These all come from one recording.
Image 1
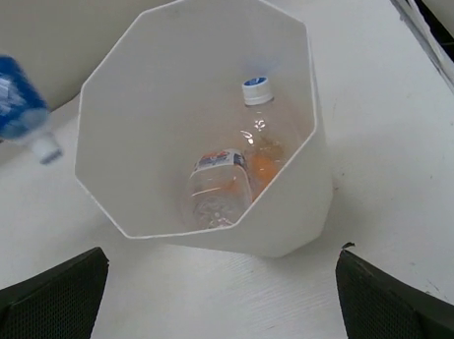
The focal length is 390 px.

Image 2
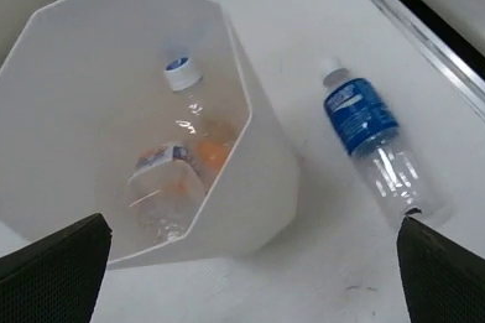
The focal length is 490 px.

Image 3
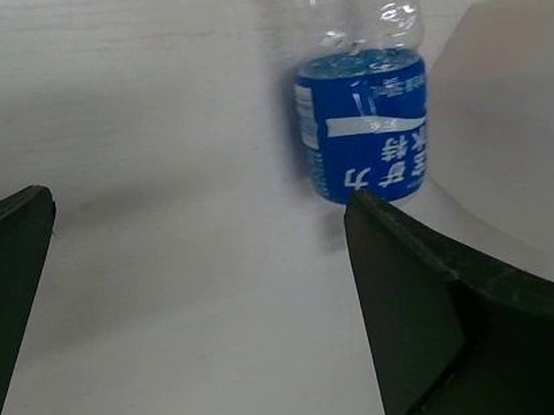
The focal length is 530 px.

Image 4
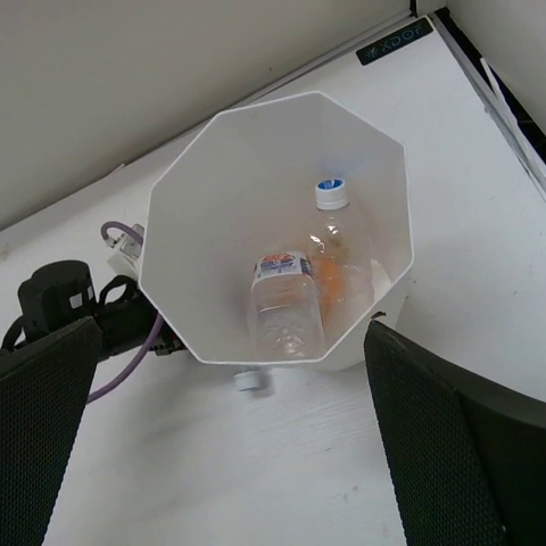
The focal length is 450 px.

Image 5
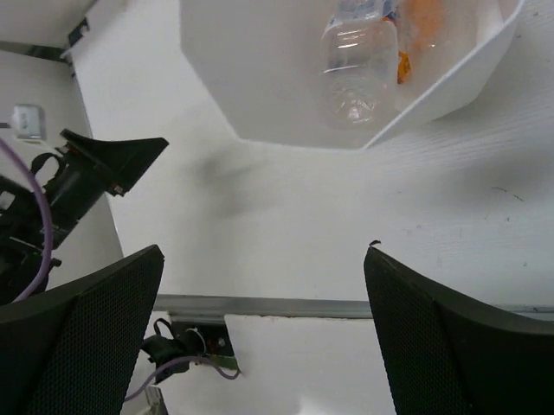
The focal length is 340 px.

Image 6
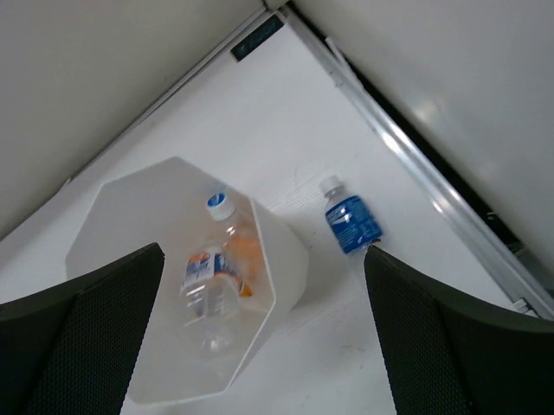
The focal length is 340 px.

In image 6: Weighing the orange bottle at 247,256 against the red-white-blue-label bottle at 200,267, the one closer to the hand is the red-white-blue-label bottle.
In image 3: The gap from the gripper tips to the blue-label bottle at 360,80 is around 5.2 inches.
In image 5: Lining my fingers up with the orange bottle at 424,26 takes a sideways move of 6.8 inches to the right.
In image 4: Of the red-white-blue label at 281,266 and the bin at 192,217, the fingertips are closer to the bin.
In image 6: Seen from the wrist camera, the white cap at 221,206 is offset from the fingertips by 2.4 inches to the left.
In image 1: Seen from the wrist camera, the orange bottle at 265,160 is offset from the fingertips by 1.6 inches to the right.
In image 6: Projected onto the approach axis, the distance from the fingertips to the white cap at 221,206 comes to 7.1 inches.
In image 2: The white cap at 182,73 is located 12.9 inches from the end effector's fingertips.
